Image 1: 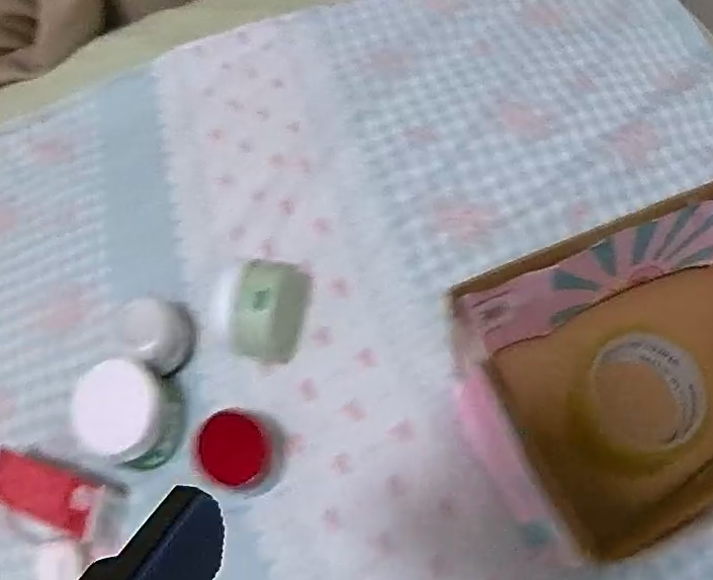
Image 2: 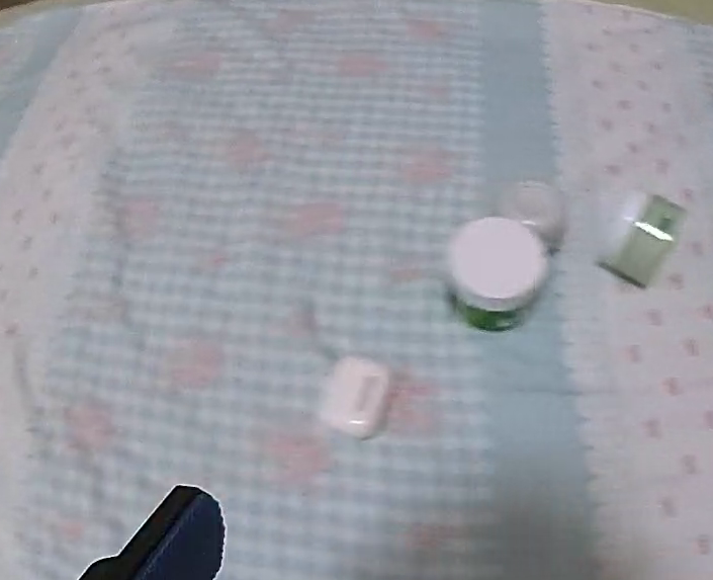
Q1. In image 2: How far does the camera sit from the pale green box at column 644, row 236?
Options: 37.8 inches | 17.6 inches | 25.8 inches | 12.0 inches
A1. 17.6 inches

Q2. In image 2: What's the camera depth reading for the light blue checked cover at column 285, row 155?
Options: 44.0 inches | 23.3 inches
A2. 23.3 inches

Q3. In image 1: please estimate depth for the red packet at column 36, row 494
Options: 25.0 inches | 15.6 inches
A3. 15.6 inches

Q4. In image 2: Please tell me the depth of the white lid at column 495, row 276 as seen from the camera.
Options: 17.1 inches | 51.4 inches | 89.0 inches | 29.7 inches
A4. 17.1 inches

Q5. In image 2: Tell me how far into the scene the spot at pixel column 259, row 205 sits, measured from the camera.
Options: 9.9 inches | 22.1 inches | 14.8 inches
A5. 22.1 inches

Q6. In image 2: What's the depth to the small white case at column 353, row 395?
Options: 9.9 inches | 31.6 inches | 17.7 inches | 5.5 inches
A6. 17.7 inches

